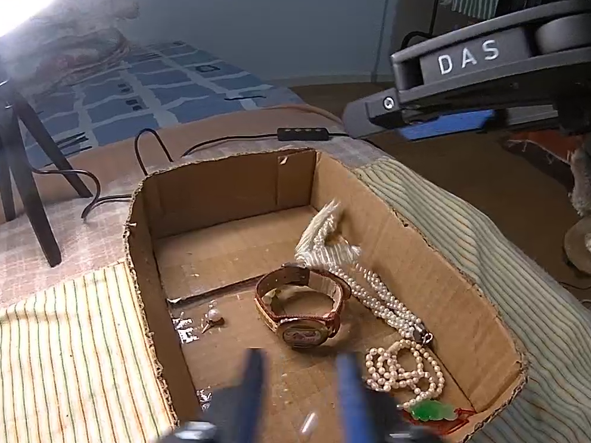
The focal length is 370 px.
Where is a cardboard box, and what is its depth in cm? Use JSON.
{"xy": [208, 226], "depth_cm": 31.6}
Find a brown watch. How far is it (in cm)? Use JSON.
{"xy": [300, 331], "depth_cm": 22.5}
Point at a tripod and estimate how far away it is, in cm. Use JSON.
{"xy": [9, 108], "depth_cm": 22.5}
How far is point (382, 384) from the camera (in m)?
0.212
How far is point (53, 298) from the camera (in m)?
0.245
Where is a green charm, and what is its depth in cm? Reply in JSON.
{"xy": [429, 409], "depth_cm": 19.9}
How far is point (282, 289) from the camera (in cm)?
27.2
